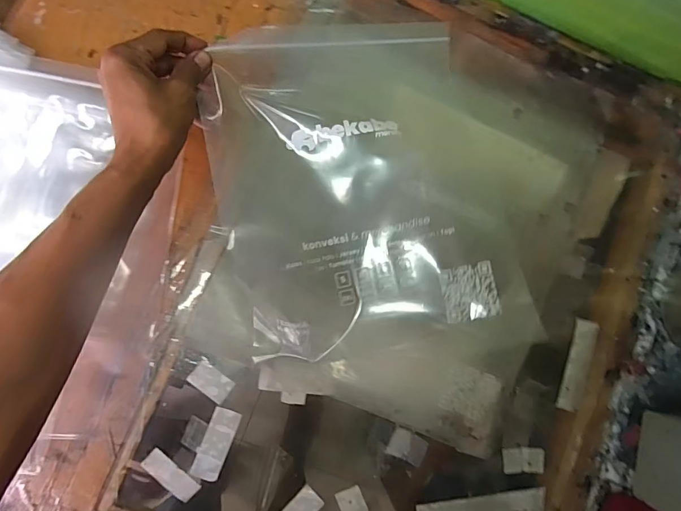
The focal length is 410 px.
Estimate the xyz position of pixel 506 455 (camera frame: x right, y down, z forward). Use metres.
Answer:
(0.178, 0.214, 0.433)

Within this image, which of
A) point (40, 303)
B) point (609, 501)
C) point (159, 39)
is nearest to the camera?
point (40, 303)

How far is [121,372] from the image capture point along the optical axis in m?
0.396

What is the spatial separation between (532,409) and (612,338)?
0.120 m

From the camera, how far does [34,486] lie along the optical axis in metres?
0.374

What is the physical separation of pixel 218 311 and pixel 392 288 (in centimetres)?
17.9

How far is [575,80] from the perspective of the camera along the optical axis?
0.464 meters

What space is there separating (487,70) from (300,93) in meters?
0.211

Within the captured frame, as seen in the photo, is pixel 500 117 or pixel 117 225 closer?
pixel 117 225

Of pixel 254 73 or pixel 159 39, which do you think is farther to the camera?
pixel 254 73

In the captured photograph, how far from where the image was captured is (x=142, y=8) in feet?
1.394

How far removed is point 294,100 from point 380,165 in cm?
11.9

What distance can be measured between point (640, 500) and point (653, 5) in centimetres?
47.0

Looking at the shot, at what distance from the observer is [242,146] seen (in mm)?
410

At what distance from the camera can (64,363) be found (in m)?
0.286

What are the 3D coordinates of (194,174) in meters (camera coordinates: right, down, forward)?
(-0.150, -0.083, 0.418)

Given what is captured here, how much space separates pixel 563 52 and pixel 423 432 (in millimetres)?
457

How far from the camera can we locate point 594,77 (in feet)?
1.552

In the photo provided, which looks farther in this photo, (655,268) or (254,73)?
(655,268)

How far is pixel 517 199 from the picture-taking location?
0.453 metres

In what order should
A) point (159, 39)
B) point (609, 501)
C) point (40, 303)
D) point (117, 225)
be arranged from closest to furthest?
point (40, 303), point (117, 225), point (159, 39), point (609, 501)

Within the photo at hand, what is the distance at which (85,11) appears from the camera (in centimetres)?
41.8

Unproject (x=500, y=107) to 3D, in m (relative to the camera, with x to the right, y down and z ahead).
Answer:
(0.180, -0.167, 0.457)
